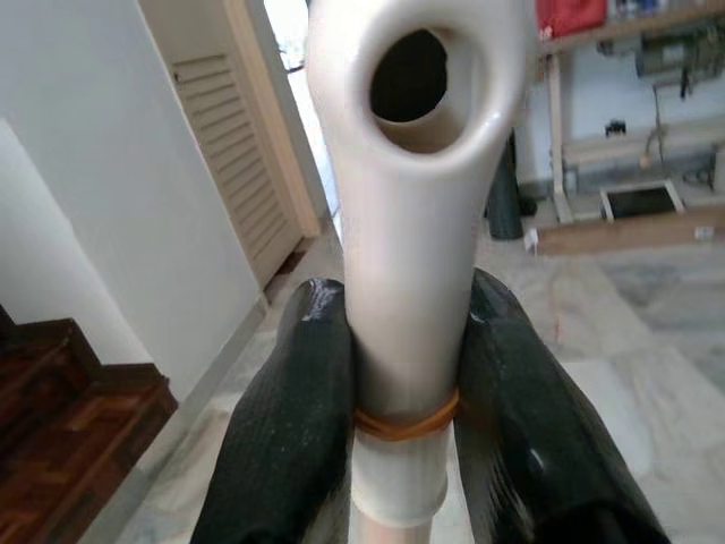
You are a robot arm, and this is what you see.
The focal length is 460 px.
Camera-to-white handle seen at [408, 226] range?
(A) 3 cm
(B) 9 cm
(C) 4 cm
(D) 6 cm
(D) 6 cm

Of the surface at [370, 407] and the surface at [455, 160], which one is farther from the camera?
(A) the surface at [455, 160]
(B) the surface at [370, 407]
(B) the surface at [370, 407]

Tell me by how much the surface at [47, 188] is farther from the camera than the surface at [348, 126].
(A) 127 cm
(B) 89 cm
(B) 89 cm

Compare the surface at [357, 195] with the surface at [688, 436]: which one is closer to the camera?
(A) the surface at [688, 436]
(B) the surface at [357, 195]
(B) the surface at [357, 195]

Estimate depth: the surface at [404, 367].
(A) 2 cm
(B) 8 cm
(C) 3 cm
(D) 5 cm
(B) 8 cm

